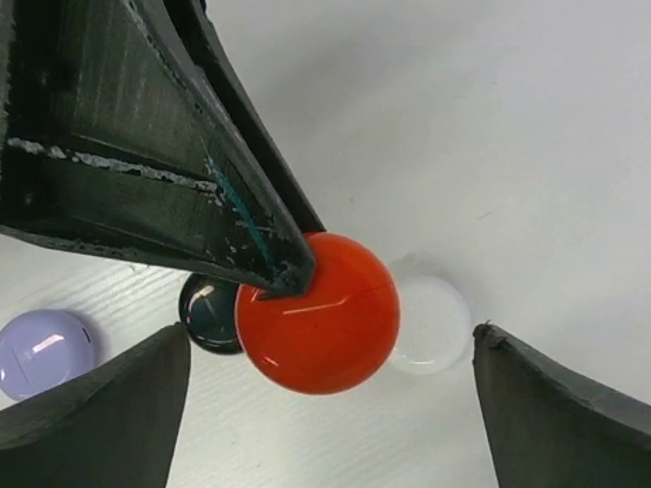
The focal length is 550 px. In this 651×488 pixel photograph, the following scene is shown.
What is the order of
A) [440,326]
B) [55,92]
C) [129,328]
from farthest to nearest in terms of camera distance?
[129,328] → [440,326] → [55,92]

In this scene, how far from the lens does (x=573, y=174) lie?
295mm

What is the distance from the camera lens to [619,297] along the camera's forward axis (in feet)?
0.943

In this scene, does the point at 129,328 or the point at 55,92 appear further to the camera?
the point at 129,328

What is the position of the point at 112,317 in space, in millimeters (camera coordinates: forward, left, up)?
(292, 112, -39)

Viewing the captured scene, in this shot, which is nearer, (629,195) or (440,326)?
(440,326)

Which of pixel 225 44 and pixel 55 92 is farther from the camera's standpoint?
pixel 225 44

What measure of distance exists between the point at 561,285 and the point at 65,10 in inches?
10.07

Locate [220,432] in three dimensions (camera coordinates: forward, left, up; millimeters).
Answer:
(285, 55, -98)

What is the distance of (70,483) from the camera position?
3.22 inches

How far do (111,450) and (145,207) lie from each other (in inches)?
2.57

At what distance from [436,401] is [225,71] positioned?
20.0 cm

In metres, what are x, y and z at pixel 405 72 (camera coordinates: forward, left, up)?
(0.303, -0.043, 0.092)

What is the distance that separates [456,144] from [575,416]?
229mm

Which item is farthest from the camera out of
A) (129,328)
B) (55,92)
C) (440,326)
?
(129,328)

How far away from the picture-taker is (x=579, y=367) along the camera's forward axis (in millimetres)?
284

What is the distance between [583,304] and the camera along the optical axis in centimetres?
28.8

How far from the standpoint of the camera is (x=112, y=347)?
11.43 inches

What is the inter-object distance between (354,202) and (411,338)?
78 millimetres

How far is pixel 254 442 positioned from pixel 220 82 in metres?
0.194

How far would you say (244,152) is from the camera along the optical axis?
0.455 ft

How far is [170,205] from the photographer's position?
0.142 meters

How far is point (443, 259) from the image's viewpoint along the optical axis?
292 mm
